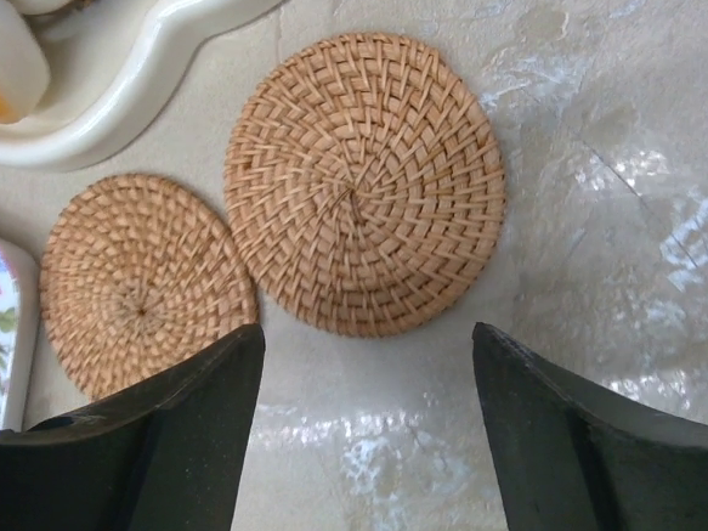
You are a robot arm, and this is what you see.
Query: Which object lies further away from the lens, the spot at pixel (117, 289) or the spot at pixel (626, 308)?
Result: the spot at pixel (117, 289)
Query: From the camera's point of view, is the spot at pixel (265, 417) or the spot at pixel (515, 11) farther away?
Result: the spot at pixel (265, 417)
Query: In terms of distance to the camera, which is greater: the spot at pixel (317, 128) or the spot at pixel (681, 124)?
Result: the spot at pixel (317, 128)
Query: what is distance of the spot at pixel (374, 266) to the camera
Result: 161 millimetres
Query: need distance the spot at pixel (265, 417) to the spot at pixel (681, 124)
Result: 172 millimetres
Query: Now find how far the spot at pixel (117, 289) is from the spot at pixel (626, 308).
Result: 188 millimetres
